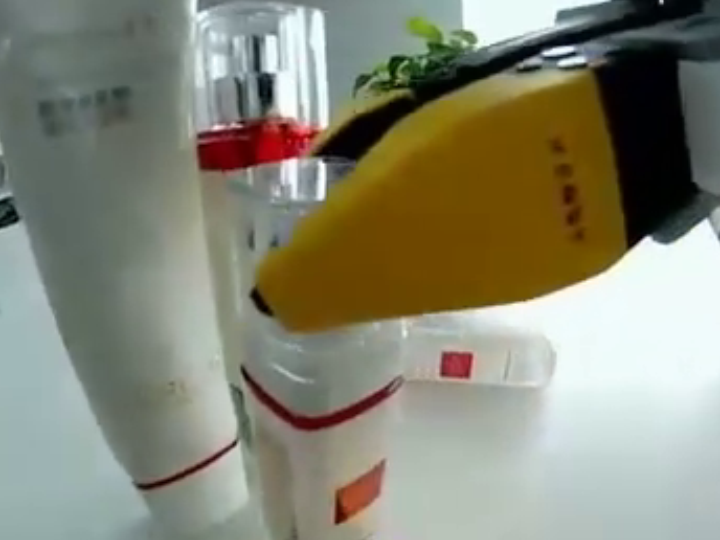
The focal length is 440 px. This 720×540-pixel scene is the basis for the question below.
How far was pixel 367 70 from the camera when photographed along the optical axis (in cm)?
264.2

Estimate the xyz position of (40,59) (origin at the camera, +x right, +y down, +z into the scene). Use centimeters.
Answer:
(-6.8, -5.1, 7.1)

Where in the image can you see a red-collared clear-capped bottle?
[260,88]

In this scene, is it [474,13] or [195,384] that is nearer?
[195,384]

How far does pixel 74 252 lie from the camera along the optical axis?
0.289ft

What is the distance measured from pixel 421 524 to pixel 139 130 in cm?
15.0

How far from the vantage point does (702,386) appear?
207 mm

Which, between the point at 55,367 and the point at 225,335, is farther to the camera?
the point at 55,367

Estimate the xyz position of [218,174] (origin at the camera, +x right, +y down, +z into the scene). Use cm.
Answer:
(-3.7, -2.7, 11.4)

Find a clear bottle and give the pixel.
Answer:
(317, 453)

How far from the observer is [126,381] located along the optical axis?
10.2 cm

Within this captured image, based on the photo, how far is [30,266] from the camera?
0.435 metres

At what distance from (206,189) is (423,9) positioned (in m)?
2.715

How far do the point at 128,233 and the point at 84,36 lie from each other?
5.1cm

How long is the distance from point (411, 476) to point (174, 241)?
0.405 feet

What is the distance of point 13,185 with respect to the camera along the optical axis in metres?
0.081

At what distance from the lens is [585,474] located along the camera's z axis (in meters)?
0.154

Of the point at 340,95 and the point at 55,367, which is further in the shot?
the point at 340,95

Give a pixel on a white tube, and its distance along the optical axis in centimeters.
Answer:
(120, 201), 9.1 centimeters

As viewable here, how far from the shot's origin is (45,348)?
0.251 m
